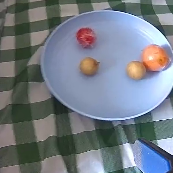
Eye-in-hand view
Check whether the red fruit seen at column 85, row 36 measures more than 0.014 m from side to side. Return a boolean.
true
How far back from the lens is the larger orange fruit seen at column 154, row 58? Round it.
0.32 m
